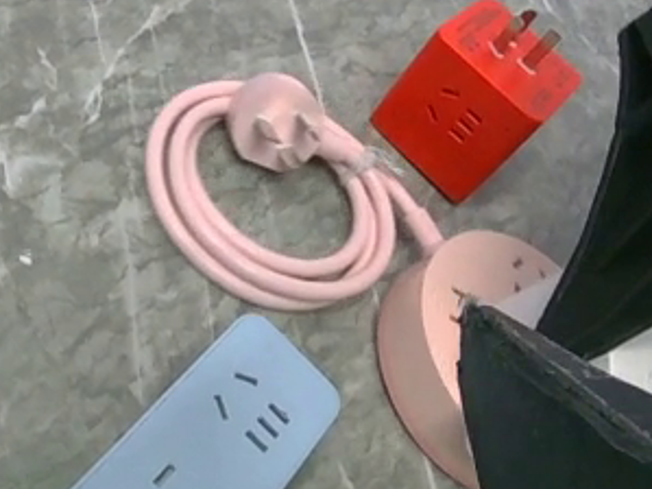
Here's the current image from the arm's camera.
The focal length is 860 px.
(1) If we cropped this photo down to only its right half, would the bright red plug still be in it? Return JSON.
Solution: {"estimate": "yes"}
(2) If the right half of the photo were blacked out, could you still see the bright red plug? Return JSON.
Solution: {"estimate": "no"}
